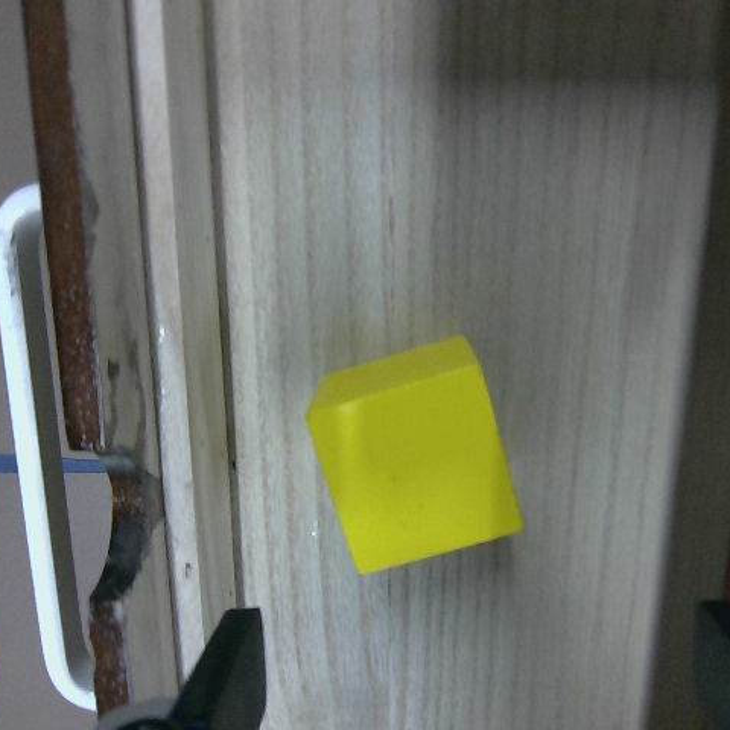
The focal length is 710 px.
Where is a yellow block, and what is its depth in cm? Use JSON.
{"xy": [403, 425], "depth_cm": 19.1}
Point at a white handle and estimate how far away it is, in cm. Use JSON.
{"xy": [17, 227], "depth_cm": 19.4}
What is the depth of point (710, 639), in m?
0.136
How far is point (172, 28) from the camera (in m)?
0.183
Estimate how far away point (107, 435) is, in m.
0.169
